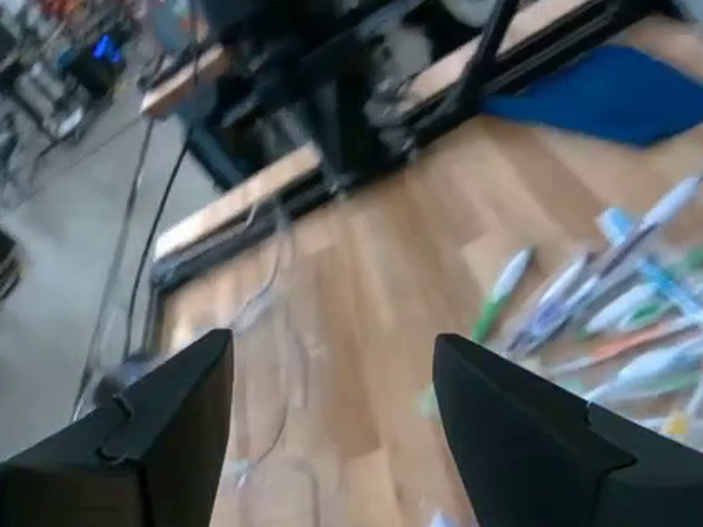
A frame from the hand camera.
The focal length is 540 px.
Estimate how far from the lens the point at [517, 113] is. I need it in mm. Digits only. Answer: 688
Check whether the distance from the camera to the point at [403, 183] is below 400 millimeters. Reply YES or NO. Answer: NO.
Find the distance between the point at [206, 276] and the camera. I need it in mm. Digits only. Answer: 799
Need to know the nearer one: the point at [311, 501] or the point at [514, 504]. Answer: point at [514, 504]
